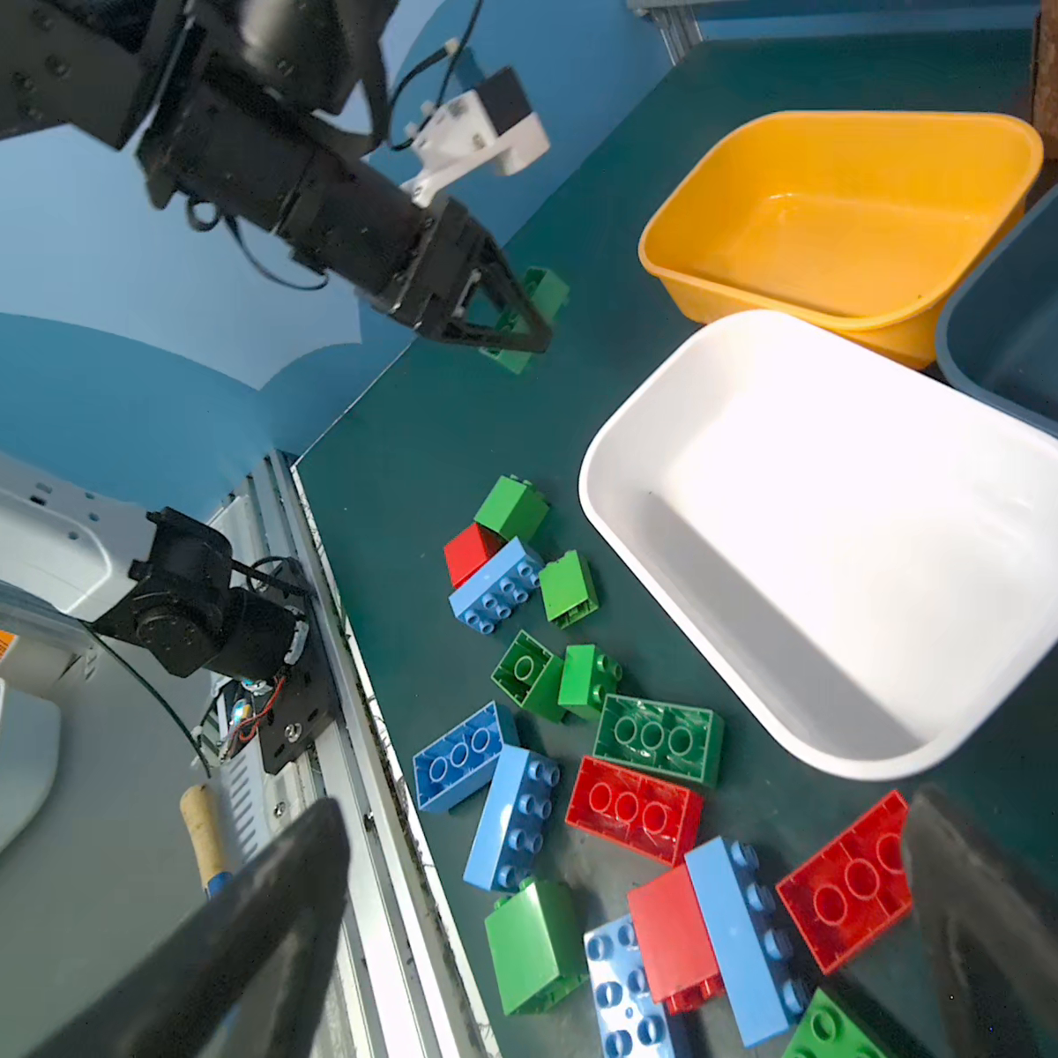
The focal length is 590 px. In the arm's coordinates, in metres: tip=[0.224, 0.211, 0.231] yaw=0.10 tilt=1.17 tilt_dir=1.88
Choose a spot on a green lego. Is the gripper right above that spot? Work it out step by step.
Green lego: pixel (534, 935)
Going straight down, the gripper lands at: (832, 912)
Error right in the picture ≈ -0.135 m
Error up in the picture ≈ -0.004 m
Picture right, in the arm's axes = (cos(yaw), sin(yaw)) = (cos(0.10), sin(0.10)) = (0.995, 0.100)
Picture up, in the arm's axes = (-sin(yaw), cos(yaw)) = (-0.100, 0.995)
Move = error right × picture right + error up × picture up = -0.135 × (0.995, 0.100) + (-0.004) × (-0.100, 0.995) = (-0.134, -0.017) m
Goal = tip + move = (0.224, 0.211) + (-0.134, -0.017) = (0.090, 0.194) m
Length of the move = √((-0.134)² + (-0.017)²) = 0.135 m
Lined up (within 0.02 m)? 0.135 ≥ 0.02, so no
